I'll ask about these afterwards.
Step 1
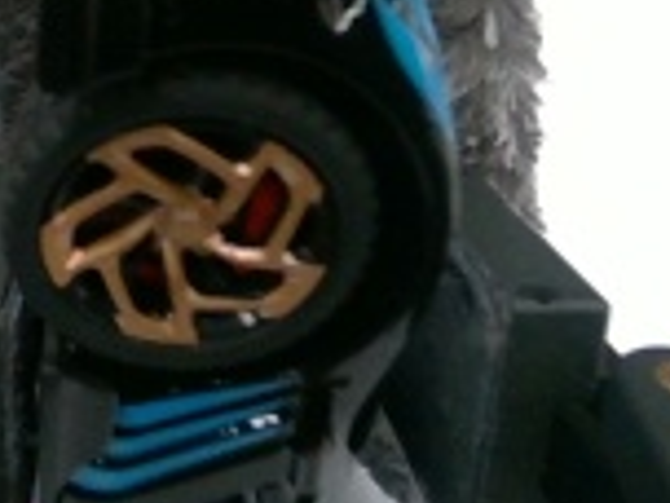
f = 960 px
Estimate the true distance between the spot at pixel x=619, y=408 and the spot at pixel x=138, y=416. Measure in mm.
Around 35 millimetres.
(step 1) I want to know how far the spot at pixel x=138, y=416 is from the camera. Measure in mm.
I'd estimate 79 millimetres.
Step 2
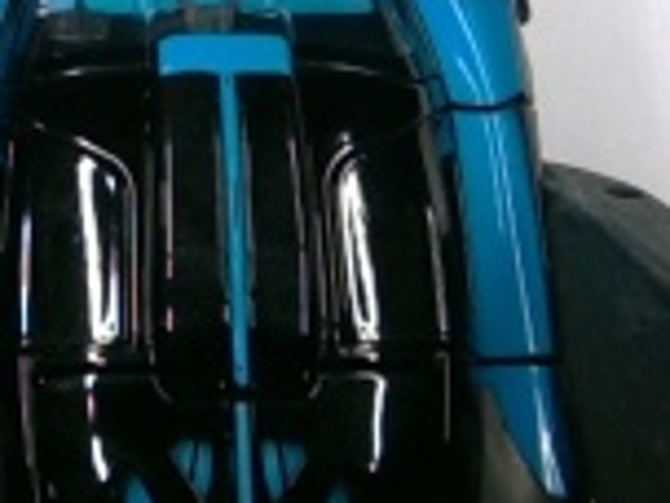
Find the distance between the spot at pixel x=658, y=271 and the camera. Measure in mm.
The spot at pixel x=658, y=271 sits about 77 millimetres away.
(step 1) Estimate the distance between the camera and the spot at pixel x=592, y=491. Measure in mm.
Maybe 75 millimetres.
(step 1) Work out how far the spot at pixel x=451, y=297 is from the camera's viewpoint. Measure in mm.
The spot at pixel x=451, y=297 sits about 85 millimetres away.
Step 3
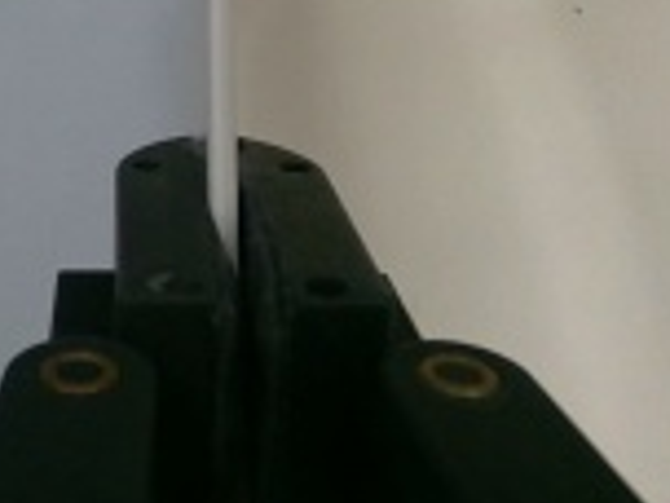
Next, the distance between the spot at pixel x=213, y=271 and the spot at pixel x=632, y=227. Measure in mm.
About 185 millimetres, straight-line.
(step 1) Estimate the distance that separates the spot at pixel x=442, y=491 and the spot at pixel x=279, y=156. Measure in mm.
It comes to 34 millimetres.
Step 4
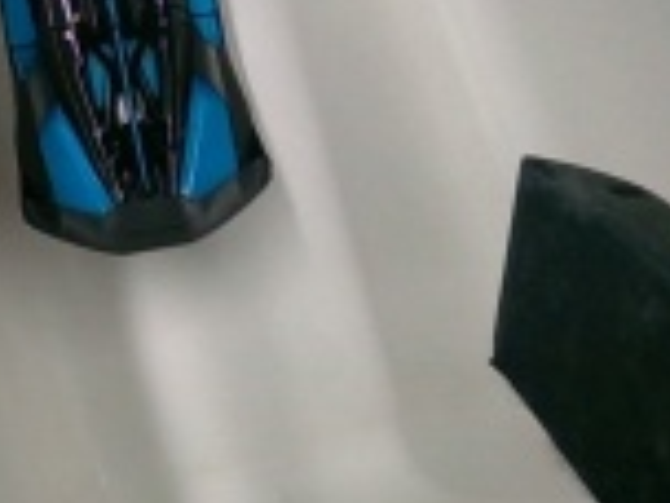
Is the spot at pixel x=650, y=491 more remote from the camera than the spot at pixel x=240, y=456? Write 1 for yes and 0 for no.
0
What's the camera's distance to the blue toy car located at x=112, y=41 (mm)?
About 255 millimetres from the camera.
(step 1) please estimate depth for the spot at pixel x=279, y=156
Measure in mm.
The camera is 71 millimetres from the spot at pixel x=279, y=156.
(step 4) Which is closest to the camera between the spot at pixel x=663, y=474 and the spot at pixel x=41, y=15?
The spot at pixel x=663, y=474 is closer to the camera.
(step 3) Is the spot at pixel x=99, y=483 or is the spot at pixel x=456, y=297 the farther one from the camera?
My answer is the spot at pixel x=456, y=297.
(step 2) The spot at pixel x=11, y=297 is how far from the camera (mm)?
Roughly 74 millimetres from the viewpoint.
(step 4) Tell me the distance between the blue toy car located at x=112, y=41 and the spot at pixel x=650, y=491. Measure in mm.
It comes to 203 millimetres.
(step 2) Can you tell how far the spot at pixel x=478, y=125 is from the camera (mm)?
Approximately 87 millimetres.
